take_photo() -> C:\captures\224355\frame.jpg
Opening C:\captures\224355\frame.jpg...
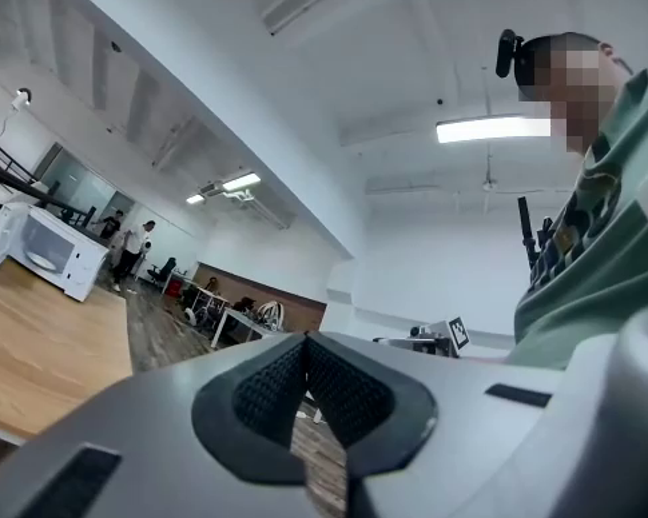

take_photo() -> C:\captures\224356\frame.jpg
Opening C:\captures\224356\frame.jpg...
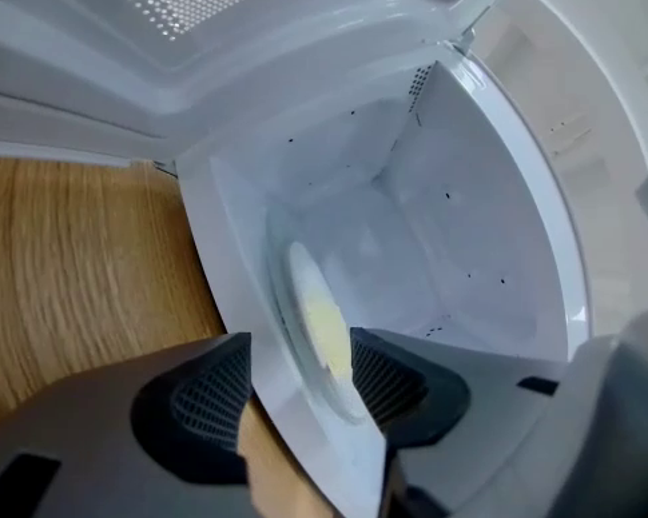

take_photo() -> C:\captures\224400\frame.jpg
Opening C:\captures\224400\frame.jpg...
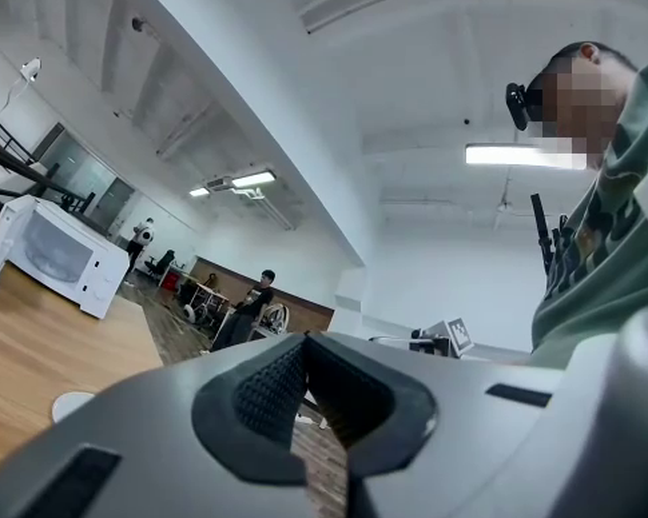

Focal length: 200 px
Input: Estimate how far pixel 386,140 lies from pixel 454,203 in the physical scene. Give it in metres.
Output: The direct distance between pixel 454,203 and pixel 386,140 works out to 1.24 m.
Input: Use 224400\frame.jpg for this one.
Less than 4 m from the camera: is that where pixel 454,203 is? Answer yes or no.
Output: Yes
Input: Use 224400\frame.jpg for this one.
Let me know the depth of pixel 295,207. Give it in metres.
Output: Seen from the camera, pixel 295,207 lies at a depth of 4.13 m.
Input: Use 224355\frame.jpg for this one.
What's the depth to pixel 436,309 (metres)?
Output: The range from the camera to pixel 436,309 is 2.27 m.
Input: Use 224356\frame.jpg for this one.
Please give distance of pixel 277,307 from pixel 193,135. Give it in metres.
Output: Going straight from pixel 277,307 to pixel 193,135 covers 0.11 m.
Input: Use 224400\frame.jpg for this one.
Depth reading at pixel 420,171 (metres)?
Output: The distance from the camera to pixel 420,171 comes out to 2.41 m.
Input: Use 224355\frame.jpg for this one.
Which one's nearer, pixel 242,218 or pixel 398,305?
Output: Of pixel 242,218 and pixel 398,305, the shallower in depth is pixel 398,305.
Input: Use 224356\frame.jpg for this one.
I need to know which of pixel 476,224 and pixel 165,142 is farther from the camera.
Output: Of pixel 476,224 and pixel 165,142, the one sitting further away is pixel 476,224.
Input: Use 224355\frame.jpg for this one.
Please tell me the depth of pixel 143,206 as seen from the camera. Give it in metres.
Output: The z-distance from the camera to pixel 143,206 is 4.33 m.
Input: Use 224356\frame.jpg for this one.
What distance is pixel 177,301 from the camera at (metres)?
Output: The camera sees pixel 177,301 at a depth of 0.10 m.
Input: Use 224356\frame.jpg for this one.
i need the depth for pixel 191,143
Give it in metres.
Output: Pixel 191,143 lies at roughly 0.08 m from the camera.
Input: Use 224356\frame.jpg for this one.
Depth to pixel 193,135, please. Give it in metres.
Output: The depth of pixel 193,135 is 0.08 m.
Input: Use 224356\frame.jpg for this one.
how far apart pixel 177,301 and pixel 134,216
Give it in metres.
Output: The segment joining pixel 177,301 and pixel 134,216 has a length of 0.05 m.
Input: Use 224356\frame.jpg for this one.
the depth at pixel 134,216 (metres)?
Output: The camera depth at pixel 134,216 is 0.08 m.
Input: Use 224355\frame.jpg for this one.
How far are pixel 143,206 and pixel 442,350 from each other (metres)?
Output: Between pixel 143,206 and pixel 442,350, the distance is 6.83 m.
